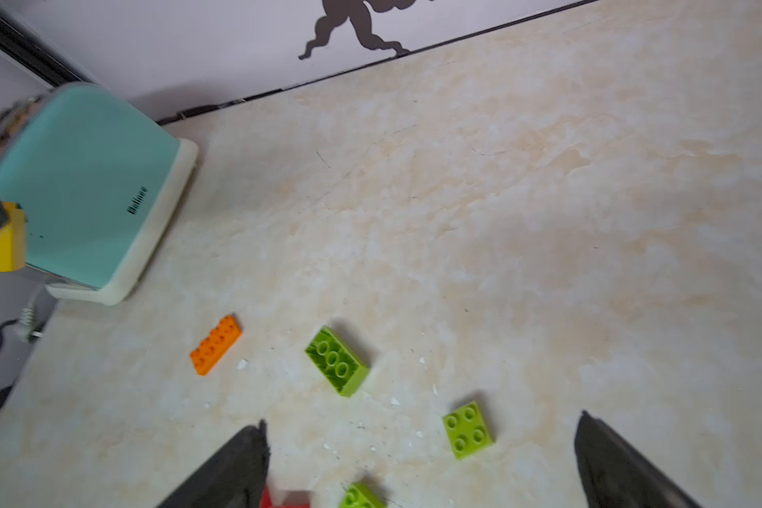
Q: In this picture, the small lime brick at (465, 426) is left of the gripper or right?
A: To reach the small lime brick at (465, 426), the hand has to go right.
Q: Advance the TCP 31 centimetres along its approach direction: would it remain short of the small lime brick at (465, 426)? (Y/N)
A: N
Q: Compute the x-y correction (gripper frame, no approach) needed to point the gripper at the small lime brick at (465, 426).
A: To line the gripper up with the small lime brick at (465, 426) in its own frame, it should move 3.5 centimetres to the right and 16.3 centimetres down.
